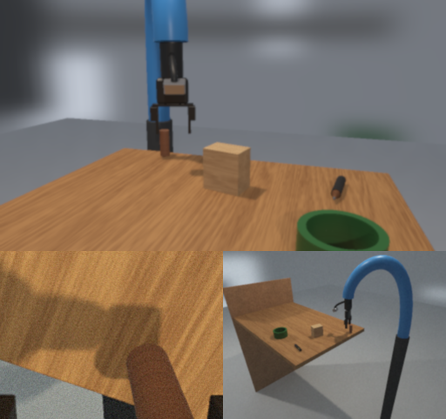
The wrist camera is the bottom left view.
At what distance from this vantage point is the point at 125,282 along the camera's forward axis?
0.563ft

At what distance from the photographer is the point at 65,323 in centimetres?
18.0

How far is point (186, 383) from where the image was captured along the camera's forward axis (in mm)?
201

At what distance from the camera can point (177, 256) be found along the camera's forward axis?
0.549 feet

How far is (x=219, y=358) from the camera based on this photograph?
19.5cm

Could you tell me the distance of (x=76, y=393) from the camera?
135.3cm

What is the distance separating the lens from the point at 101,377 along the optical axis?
0.196 meters

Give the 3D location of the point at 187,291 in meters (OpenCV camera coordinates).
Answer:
(0.037, -0.021, 0.176)

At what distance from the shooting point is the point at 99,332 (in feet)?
0.601

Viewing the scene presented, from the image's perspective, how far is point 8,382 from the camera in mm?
1312
